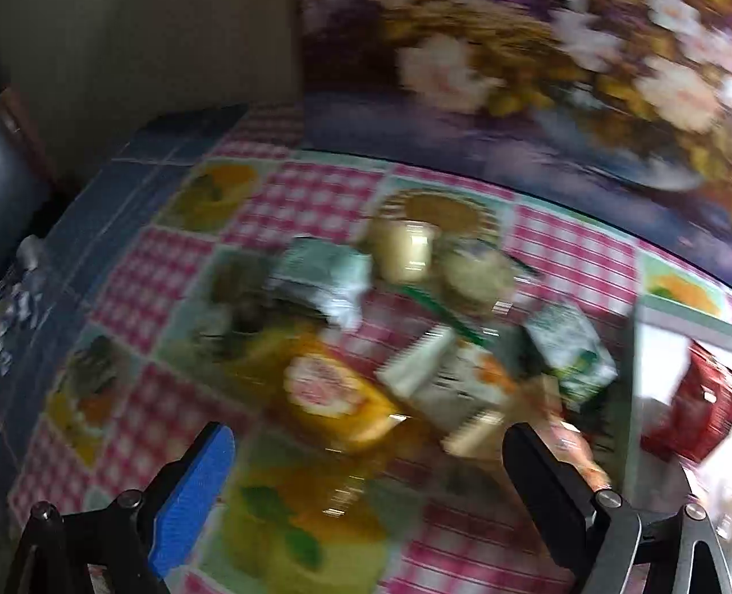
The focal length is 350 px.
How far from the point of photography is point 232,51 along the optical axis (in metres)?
0.407

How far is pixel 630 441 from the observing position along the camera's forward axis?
0.491 ft

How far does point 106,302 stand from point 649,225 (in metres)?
0.540

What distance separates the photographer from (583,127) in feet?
0.732

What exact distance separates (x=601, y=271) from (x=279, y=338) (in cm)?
26.0

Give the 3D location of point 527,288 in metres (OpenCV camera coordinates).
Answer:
(0.119, -0.008, 0.240)

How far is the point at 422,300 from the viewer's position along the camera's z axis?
227 millimetres

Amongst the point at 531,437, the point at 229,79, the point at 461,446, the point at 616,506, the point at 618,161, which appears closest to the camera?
the point at 616,506

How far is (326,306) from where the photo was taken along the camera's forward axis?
8.92 inches

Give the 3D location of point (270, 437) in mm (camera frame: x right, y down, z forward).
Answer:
(-63, 91, 209)

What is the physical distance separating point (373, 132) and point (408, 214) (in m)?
0.101

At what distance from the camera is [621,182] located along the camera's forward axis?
23.3cm

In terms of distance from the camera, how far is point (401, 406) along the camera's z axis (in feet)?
0.663

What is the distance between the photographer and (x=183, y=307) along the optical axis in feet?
0.905

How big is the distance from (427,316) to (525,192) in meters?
0.159

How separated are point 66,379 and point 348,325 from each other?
1.000 feet

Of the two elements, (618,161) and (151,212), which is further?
(151,212)

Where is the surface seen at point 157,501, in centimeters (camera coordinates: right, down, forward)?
(-4.9, 4.7, 6.1)

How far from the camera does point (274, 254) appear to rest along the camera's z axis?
0.289 m

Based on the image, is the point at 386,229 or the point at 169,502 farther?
the point at 386,229

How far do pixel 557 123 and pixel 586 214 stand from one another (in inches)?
3.52

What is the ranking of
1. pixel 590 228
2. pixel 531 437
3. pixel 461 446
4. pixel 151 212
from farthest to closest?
pixel 151 212, pixel 590 228, pixel 461 446, pixel 531 437
